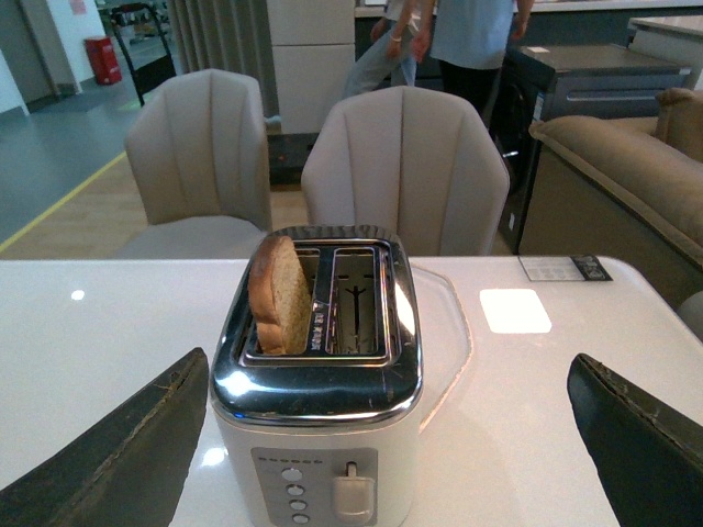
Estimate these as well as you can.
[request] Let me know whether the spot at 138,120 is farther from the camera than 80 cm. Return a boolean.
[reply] true
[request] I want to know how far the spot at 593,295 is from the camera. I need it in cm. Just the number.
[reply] 67.3
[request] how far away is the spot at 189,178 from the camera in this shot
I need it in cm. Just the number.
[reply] 147.5
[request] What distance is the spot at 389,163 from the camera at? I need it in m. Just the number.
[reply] 1.118
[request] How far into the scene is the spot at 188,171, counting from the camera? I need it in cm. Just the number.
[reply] 146.2
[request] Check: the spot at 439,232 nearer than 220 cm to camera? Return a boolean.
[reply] true
